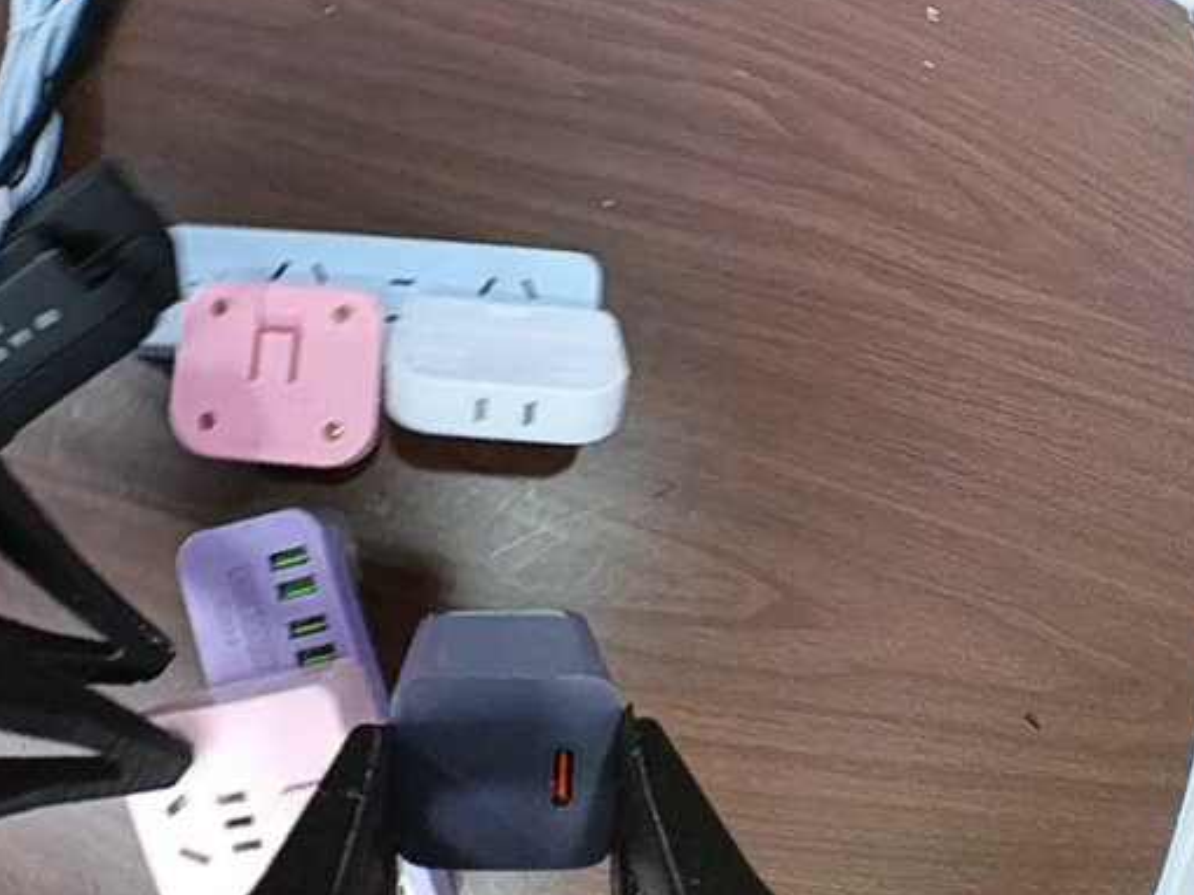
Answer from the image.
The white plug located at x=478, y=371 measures 6 cm across.
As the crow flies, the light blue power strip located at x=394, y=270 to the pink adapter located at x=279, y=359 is 5 cm.
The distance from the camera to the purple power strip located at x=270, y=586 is 23 cm.
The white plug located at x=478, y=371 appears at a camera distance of 21 cm.
